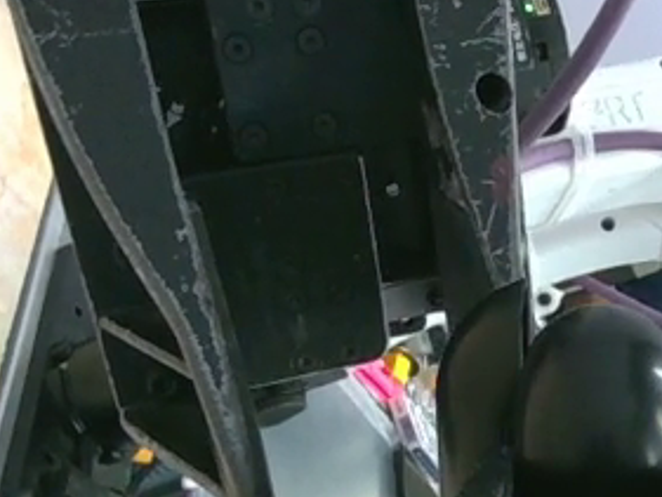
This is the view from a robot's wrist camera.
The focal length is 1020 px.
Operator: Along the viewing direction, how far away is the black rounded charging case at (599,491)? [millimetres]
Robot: I'd say 126mm.
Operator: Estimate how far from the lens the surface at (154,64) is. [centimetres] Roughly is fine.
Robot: Somewhere near 22cm.
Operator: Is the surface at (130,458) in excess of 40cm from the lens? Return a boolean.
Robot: true
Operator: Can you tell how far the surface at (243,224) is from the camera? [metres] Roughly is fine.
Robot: I'd say 0.23m.
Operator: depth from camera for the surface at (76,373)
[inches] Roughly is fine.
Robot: 22in or so.
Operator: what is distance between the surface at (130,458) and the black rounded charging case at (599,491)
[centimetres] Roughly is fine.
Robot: Around 49cm.
